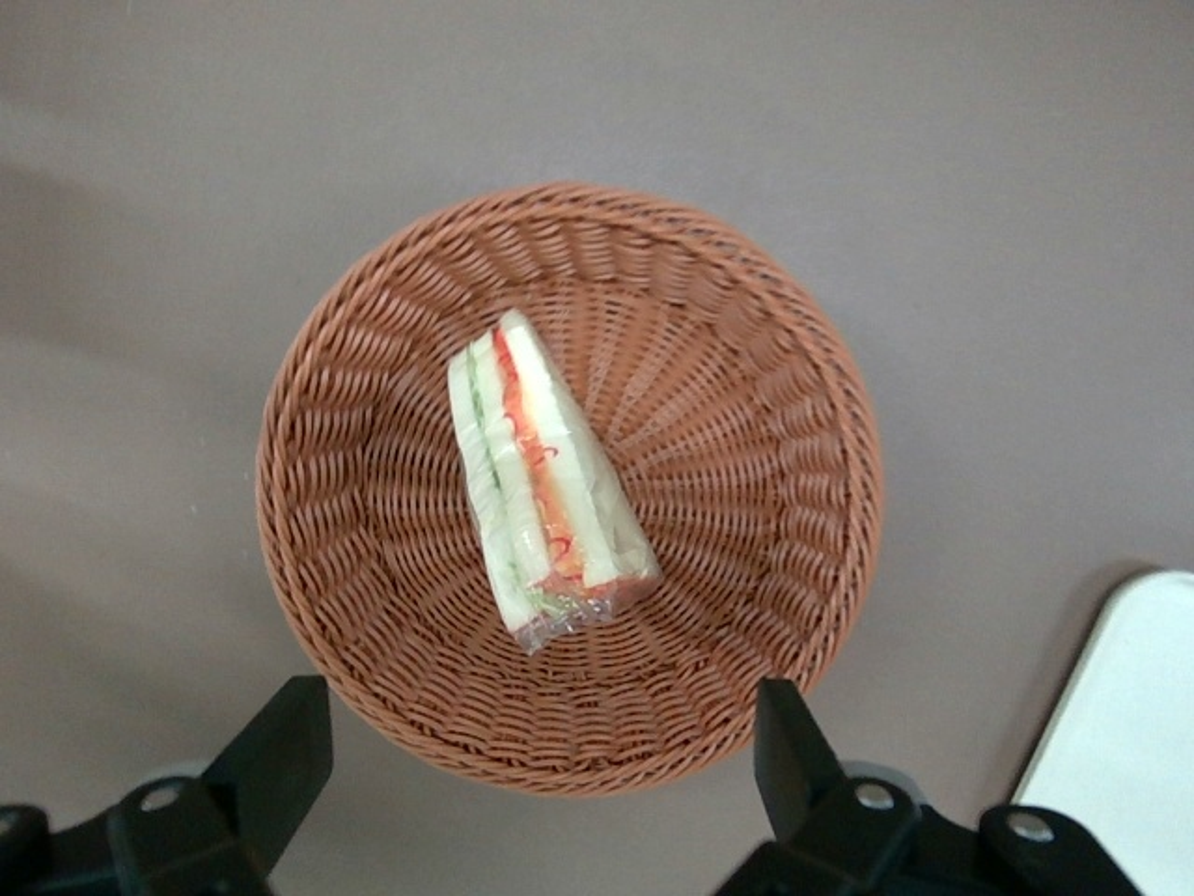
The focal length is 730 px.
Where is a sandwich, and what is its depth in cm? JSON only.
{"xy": [543, 486], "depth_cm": 28.5}
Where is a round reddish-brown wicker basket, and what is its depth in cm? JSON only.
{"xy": [747, 413], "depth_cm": 37.0}
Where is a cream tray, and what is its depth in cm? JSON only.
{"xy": [1129, 749], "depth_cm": 41.0}
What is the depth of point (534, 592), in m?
0.268
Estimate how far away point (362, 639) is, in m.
0.367
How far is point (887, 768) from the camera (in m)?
0.417
